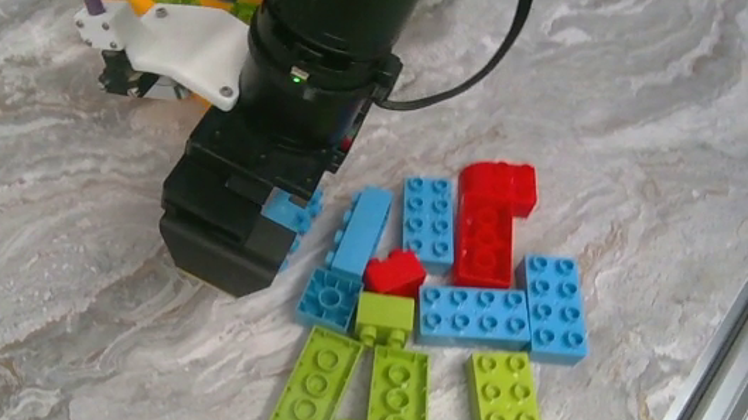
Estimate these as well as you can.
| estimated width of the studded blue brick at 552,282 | 0.032 m. |
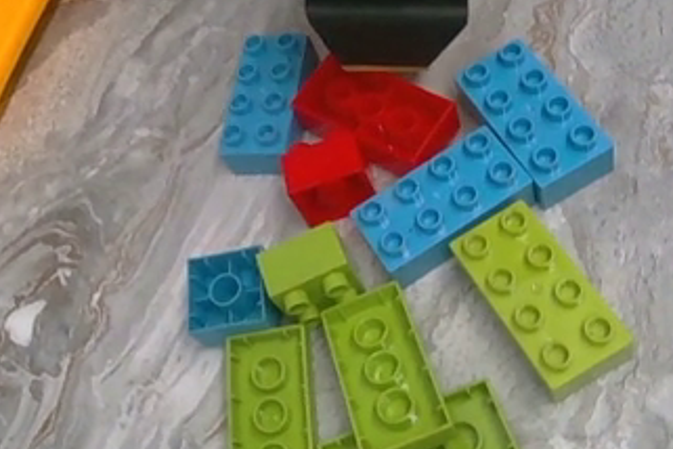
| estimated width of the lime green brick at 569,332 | 0.032 m. |
